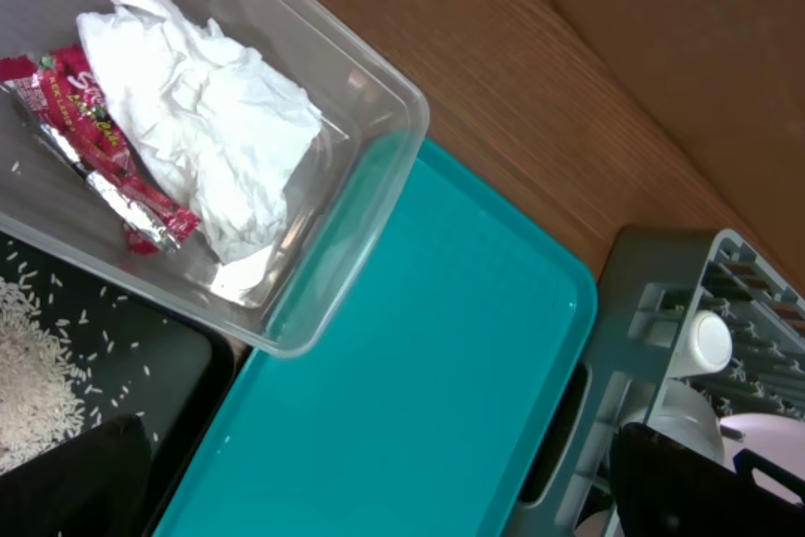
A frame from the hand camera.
Could you tell me the side and height adjustment to line the gripper up with the red snack wrapper? Roughly is fine. Tell me briefly.
Approximately 19 cm left and 5 cm up.
Advance the TCP 9 cm along its approach direction: would it remain short of the red snack wrapper? Reply YES or NO.
YES
